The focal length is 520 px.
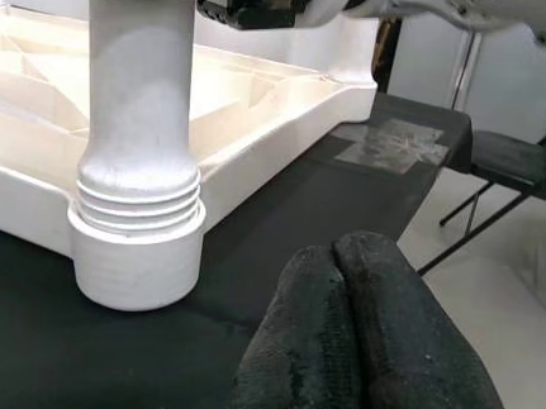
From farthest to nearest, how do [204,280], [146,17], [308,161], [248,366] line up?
[308,161]
[204,280]
[146,17]
[248,366]

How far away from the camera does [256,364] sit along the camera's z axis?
0.218 feet

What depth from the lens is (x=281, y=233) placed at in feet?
0.975

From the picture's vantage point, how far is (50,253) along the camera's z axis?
244 mm

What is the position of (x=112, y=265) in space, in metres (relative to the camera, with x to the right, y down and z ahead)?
(-0.063, 0.024, 0.208)

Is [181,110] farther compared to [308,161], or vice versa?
[308,161]

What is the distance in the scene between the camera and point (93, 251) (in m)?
0.207

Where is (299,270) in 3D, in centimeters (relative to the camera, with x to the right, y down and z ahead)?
(0.4, 1.1, 8.4)

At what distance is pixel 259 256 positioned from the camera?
272mm

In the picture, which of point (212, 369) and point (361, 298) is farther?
point (212, 369)

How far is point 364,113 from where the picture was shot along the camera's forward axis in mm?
512

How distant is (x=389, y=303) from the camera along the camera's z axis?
0.071m

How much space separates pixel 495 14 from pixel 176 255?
178 mm

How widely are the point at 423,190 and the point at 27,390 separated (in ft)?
0.965

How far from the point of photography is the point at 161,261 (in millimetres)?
212

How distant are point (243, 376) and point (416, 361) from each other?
0.022 meters

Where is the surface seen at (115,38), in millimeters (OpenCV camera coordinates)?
(-54, -57, 180)

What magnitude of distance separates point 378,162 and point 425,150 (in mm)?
68

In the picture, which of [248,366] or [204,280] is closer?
[248,366]

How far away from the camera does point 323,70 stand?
53.4 cm

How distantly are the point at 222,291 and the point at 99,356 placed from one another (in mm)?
62

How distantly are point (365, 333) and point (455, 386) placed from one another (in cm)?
1.4

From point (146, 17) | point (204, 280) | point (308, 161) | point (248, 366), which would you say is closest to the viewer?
point (248, 366)
